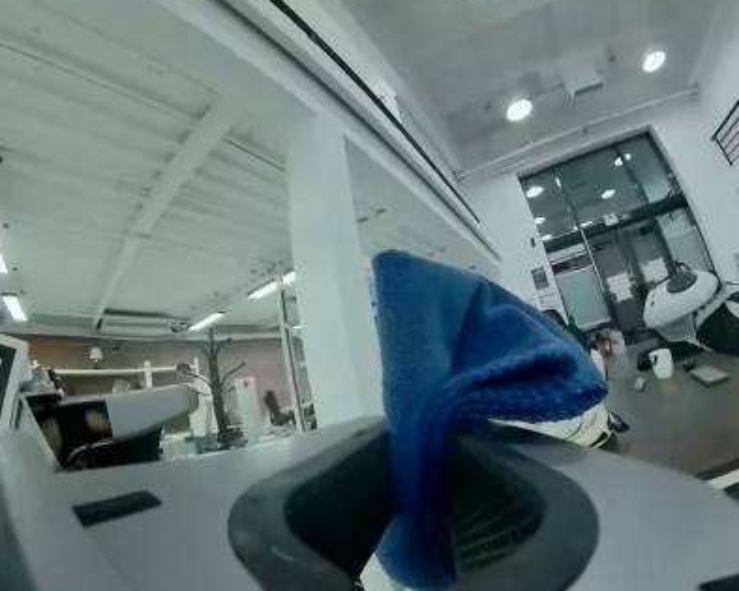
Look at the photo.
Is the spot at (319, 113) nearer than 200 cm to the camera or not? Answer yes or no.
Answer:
Yes
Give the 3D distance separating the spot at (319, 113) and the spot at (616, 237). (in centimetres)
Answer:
I get 645.9 cm.
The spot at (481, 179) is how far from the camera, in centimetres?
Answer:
Its depth is about 614.0 cm.
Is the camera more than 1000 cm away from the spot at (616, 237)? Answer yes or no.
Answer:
No
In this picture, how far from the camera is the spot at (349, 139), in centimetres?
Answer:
About 157.8 cm from the camera.
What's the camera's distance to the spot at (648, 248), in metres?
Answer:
Estimated at 4.187 m.
